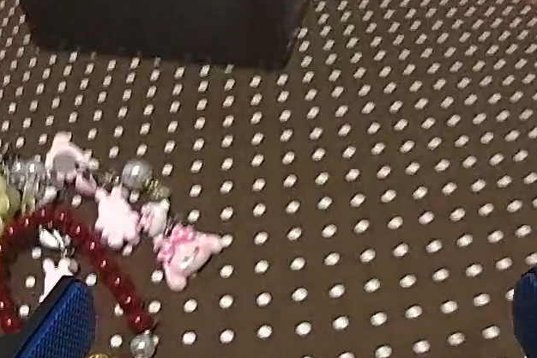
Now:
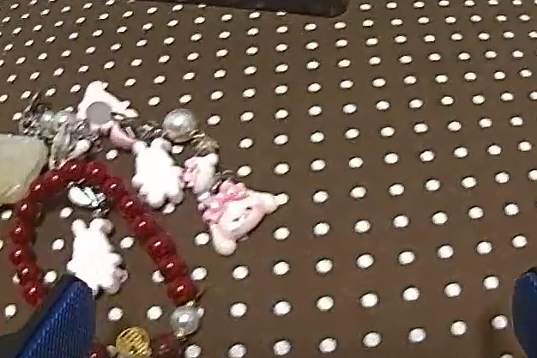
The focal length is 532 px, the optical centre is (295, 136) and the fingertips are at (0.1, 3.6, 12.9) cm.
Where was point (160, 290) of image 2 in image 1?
[120, 321]
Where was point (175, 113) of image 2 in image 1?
[132, 163]
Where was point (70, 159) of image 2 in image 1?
[40, 205]
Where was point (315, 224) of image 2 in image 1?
[256, 262]
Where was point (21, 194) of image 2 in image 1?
out of view
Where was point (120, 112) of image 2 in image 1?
[83, 162]
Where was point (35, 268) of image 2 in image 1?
[10, 302]
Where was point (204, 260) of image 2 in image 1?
[158, 295]
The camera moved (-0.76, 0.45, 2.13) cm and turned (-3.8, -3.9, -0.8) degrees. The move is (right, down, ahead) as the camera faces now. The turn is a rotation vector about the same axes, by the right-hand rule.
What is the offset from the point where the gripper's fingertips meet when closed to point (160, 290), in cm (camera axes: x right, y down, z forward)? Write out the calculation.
Same point in image 1: (120, 321)
Lens distortion: too large to triangulate
Depth by eye ≈ 14.6 cm
Right of the camera ≈ -3.9 cm
Down from the camera ≈ 4.4 cm
Offset = (right, down, depth) - fingertips = (-3.9, 4.4, 14.6) - (0.1, 3.6, 12.9) = (-4.0, 0.8, 1.7) cm
Would closing now pinch that exact spot? maybe
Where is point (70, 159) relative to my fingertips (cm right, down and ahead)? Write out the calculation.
Same point in image 1: (40, 205)
Lens distortion: too large to triangulate
Depth by eye ≈ 16.8 cm
Right of the camera ≈ -7.6 cm
Down from the camera ≈ 0.8 cm
Offset = (right, down, depth) - fingertips = (-7.6, 0.8, 16.8) - (0.1, 3.6, 12.9) = (-7.7, -2.8, 3.9) cm
Would closing now pinch that exact spot? no
